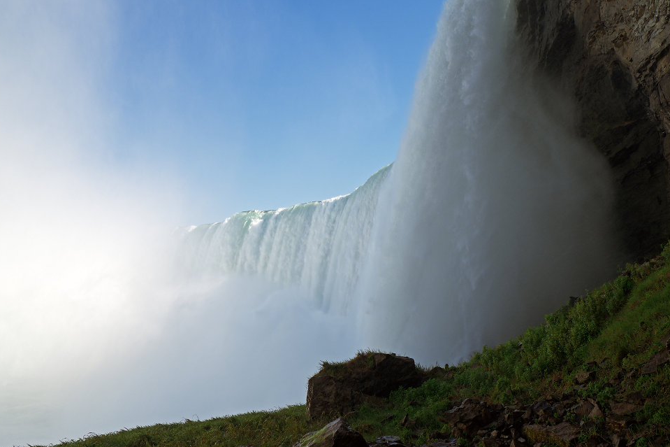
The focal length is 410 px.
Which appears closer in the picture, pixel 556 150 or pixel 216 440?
pixel 216 440

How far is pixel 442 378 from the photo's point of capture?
10.9 meters

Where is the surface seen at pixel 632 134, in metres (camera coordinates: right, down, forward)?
(9.45, -2.81, 13.06)

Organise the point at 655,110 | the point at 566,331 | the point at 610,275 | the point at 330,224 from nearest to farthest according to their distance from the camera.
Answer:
the point at 566,331, the point at 655,110, the point at 610,275, the point at 330,224

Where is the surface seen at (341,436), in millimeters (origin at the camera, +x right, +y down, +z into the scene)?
(75, 2546, 4906)

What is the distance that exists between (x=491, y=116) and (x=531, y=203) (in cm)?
401

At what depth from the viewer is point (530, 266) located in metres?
15.6

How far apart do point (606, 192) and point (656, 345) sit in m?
10.7

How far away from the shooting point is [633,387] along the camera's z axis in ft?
16.8

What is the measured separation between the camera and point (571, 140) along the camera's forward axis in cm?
1540

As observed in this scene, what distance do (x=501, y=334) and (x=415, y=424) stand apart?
8690 mm

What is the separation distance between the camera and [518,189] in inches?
637

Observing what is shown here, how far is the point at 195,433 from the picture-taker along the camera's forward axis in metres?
9.94

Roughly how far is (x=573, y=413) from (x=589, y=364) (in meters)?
1.57

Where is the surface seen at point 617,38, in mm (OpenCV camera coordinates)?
(8465, -5530, 12358)

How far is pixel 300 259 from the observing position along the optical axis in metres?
34.8

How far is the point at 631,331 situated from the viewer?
645cm

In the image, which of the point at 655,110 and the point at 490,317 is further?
the point at 490,317

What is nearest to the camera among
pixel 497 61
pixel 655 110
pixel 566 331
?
pixel 566 331

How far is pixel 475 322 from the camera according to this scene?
15798 millimetres

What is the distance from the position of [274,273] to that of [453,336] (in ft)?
76.3

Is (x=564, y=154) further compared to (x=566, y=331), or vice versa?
(x=564, y=154)

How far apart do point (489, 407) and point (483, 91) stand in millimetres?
14344
